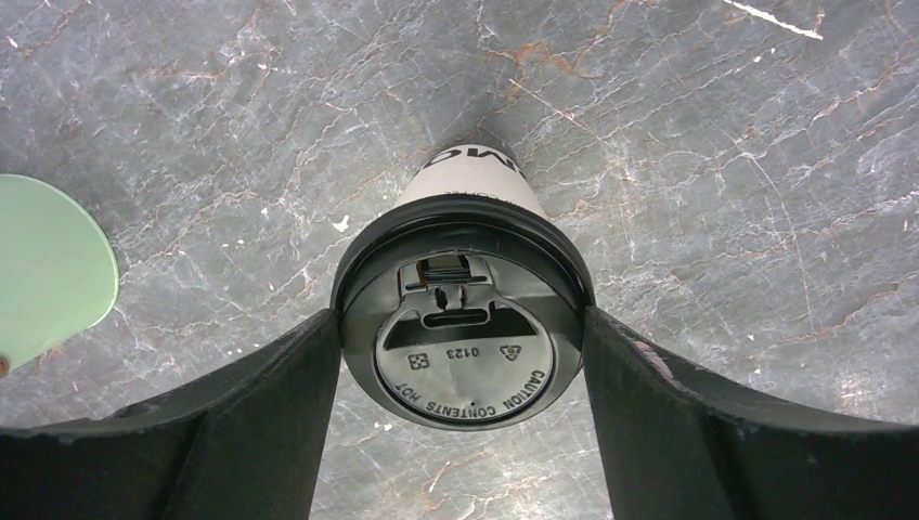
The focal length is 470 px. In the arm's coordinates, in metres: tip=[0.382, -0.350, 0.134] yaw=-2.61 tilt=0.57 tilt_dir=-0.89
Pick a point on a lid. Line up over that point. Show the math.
Lid: pixel (466, 347)
Spot straight below the gripper: (460, 319)
Error right in the image ≈ 0.002 m
Error up in the image ≈ -0.009 m
Image right, in the arm's axes = (cos(yaw), sin(yaw)) = (cos(-2.61), sin(-2.61)) = (-0.862, -0.507)
Image up, in the arm's axes = (-sin(yaw), cos(yaw)) = (0.507, -0.862)
Move = error right × image right + error up × image up = 0.002 × (-0.862, -0.507) + (-0.009) × (0.507, -0.862) = (-0.006, 0.007) m
Goal = tip + move = (0.382, -0.350) + (-0.006, 0.007) = (0.376, -0.343) m
Length of the move = √((-0.006)² + 0.007²) = 0.009 m
Lined up already (within 0.02 m)? 0.009 < 0.02, so yes
